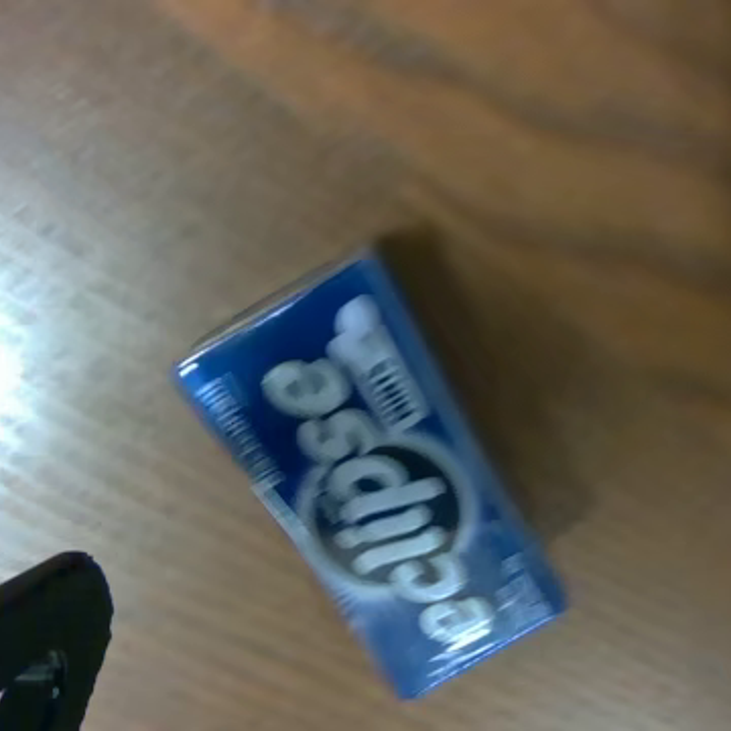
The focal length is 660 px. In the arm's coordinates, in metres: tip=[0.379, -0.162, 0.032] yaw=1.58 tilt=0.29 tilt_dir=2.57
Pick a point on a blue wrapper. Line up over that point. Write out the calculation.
Blue wrapper: pixel (311, 382)
Spot straight below the gripper: (401, 543)
Offset right in the picture ≈ -0.015 m
Offset up in the picture ≈ 0.029 m
Picture right, in the arm's axes = (cos(yaw), sin(yaw)) = (cos(1.58), sin(1.58)) = (-0.009, 1.000)
Picture up, in the arm's axes = (-sin(yaw), cos(yaw)) = (-1.000, -0.009)
Move = offset right × picture right + offset up × picture up = -0.015 × (-0.009, 1.000) + 0.029 × (-1.000, -0.009) = (-0.029, -0.015) m
Target = tip + move = (0.379, -0.162) + (-0.029, -0.015) = (0.350, -0.177) m
Length of the move = √((-0.029)² + (-0.015)²) = 0.033 m
Already lined up (within 0.02 m)? 0.033 ≥ 0.02, so no
